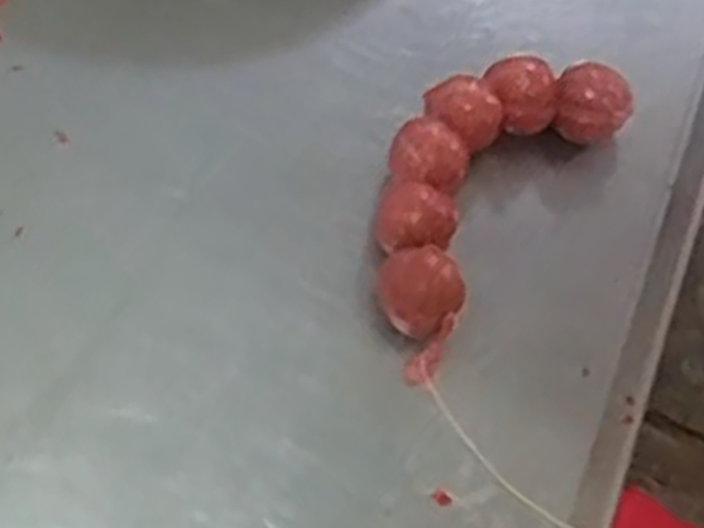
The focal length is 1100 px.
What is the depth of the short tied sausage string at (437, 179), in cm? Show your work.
Endpoints: (627, 82), (406, 374)
Physical size ≈ 17.7 cm
Size in the image = √((627 - 406)² + (374 - 82)²) = 366 px
Distance = focal length × physical size / size in the image = 1100 × 17.7 / 366 = 53.2 cm
